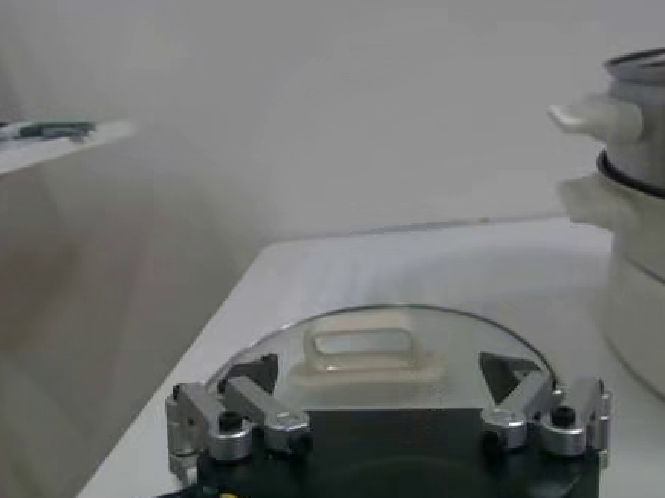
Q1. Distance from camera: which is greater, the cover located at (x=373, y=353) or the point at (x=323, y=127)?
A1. The point at (x=323, y=127) is further away.

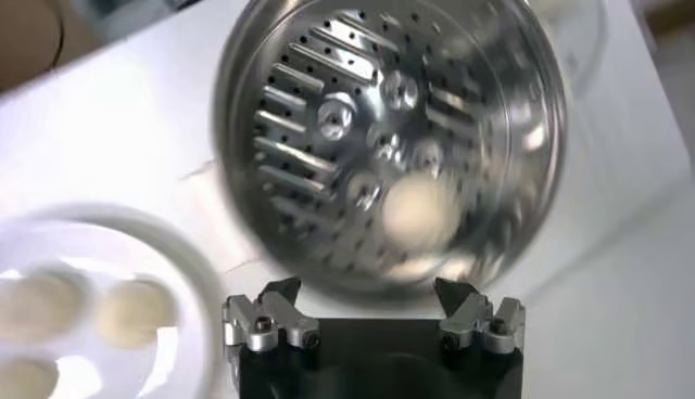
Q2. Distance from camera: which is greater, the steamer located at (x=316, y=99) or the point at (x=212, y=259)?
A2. The point at (x=212, y=259) is further away.

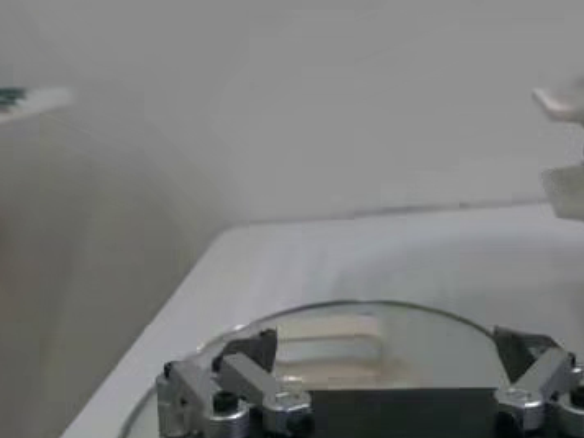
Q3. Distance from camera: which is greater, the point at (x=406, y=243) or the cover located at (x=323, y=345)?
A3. The point at (x=406, y=243) is further away.

